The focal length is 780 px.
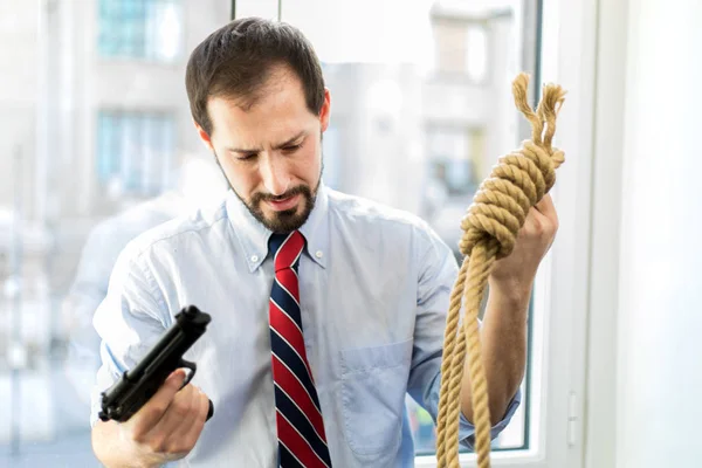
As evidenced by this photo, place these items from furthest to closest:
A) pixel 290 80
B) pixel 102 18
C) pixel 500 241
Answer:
pixel 102 18 → pixel 290 80 → pixel 500 241

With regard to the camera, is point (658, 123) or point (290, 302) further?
point (658, 123)

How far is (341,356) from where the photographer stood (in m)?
1.17

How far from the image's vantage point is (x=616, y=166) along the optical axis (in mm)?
1443

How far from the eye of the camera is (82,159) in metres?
1.28

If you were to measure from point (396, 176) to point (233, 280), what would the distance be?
436 millimetres

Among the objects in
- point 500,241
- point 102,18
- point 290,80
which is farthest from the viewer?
point 102,18

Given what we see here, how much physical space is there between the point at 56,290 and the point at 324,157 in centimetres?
51

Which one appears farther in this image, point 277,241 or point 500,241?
point 277,241

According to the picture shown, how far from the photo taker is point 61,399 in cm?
130

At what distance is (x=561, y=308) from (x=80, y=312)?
0.86 m

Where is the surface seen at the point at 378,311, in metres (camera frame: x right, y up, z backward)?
(0.04, -0.12, -1.19)

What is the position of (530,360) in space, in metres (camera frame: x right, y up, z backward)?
(0.35, -0.25, -1.51)

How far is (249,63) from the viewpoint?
1.06m

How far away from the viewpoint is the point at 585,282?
1465 millimetres

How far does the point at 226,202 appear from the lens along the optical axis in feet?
4.02

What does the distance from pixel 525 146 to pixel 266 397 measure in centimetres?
59

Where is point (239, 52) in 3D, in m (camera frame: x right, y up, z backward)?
(-0.15, 0.25, -1.07)

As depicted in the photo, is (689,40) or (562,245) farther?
(562,245)

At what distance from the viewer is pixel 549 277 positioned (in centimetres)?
146

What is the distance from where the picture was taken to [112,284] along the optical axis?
1176mm

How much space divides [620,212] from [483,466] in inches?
35.6

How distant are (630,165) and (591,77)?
18 centimetres
